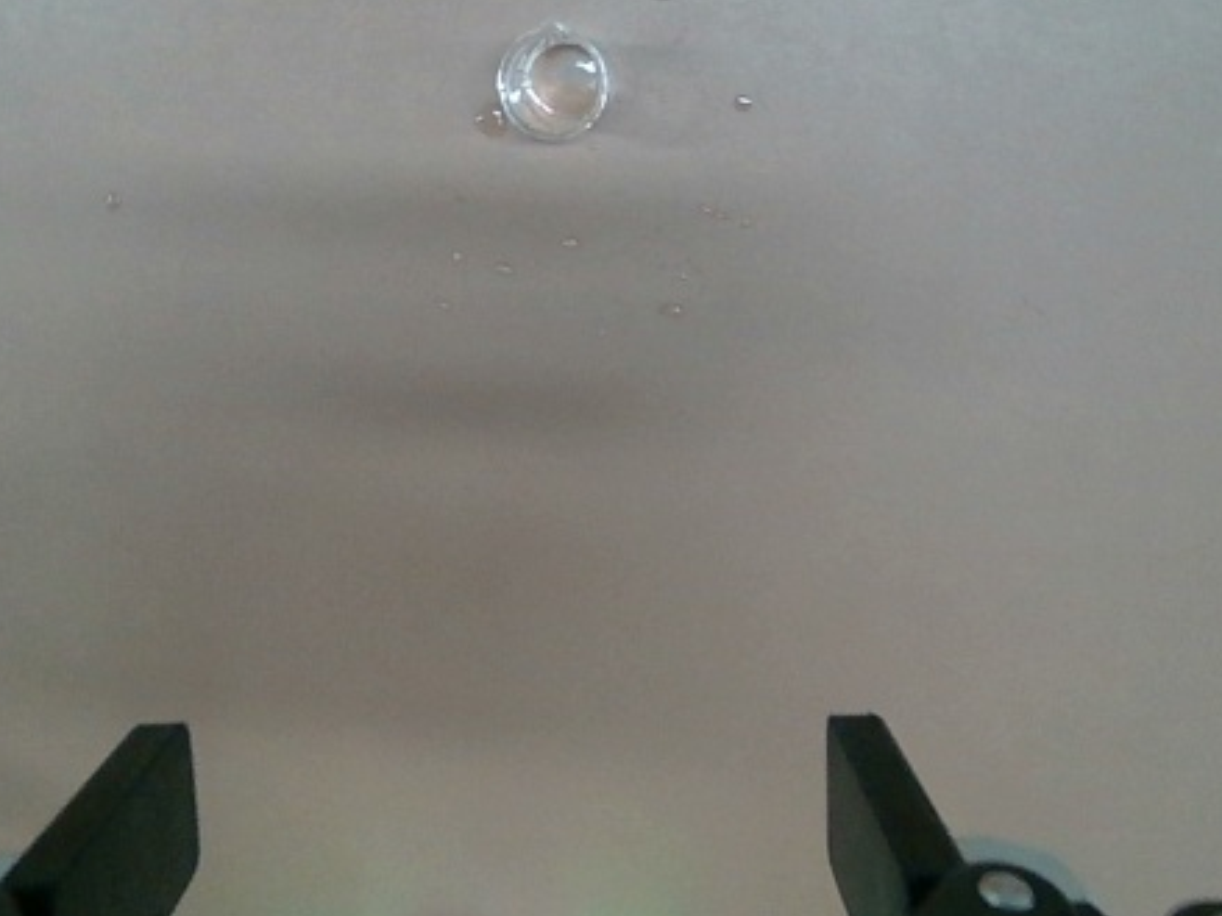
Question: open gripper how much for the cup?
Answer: 5.8 cm or so.

